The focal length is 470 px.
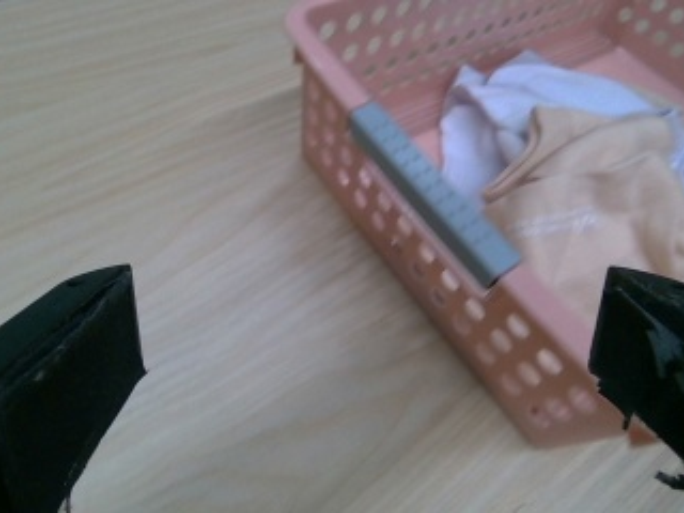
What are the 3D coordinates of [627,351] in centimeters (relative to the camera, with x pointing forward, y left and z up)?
(8.1, -4.9, -1.6)

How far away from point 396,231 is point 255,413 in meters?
0.10

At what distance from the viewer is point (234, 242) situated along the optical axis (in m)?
0.23

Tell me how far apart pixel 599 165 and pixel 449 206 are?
10.0 cm

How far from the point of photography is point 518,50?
0.32 metres

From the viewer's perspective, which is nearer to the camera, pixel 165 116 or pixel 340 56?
pixel 340 56

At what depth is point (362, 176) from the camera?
0.21 meters

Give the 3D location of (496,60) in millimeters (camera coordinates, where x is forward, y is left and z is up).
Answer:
(315, -104, 132)

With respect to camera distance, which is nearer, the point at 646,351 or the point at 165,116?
the point at 646,351

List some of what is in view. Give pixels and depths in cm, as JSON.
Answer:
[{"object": "white cloth", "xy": [520, 97], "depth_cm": 26.0}, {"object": "basket wall", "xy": [426, 281], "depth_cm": 20.6}, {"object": "peach cloth", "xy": [599, 214], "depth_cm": 20.4}]

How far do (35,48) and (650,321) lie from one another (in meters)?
0.35

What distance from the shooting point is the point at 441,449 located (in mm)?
193

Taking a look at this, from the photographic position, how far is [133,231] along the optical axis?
226 millimetres

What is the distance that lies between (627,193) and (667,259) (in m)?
0.03

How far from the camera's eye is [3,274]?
20.6cm

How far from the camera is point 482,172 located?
0.858 ft

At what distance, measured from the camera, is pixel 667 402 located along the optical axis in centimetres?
7.1

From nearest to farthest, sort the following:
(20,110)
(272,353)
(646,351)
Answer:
(646,351), (272,353), (20,110)
